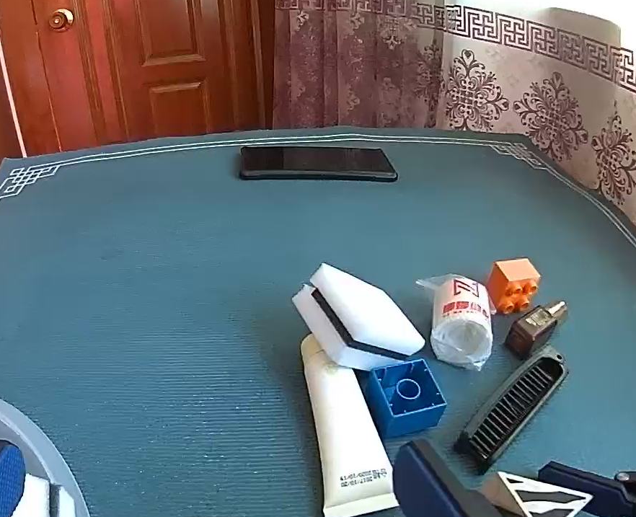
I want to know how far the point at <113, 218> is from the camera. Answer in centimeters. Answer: 37.2 centimeters.
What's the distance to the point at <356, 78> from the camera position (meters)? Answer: 0.797 meters.
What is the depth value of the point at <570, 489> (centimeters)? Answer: 16.8 centimeters.
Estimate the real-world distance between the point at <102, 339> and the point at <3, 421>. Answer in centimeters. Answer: 10.0 centimeters.
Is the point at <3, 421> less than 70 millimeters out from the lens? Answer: No.
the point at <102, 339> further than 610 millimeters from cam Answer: No.
